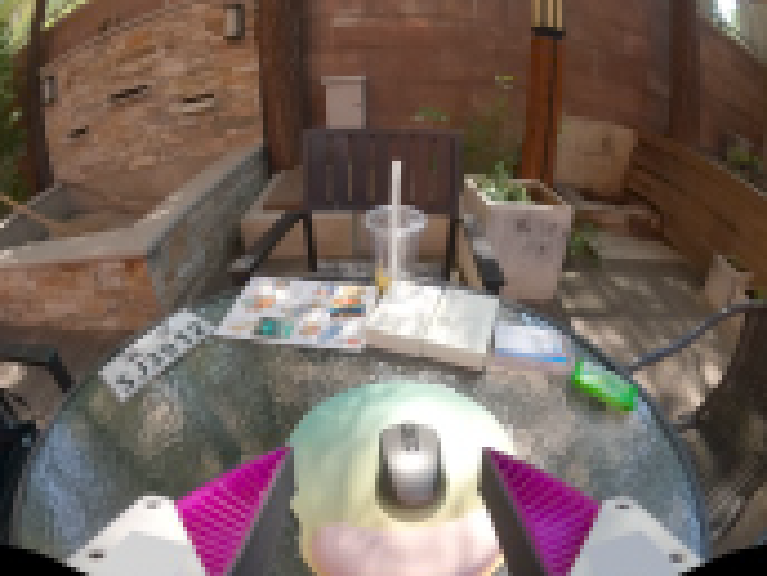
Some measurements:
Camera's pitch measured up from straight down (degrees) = 58
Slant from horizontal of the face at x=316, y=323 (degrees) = 1
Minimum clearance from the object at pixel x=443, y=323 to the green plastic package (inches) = 4.3
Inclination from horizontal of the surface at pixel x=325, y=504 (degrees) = 2
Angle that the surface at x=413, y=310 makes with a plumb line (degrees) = 89
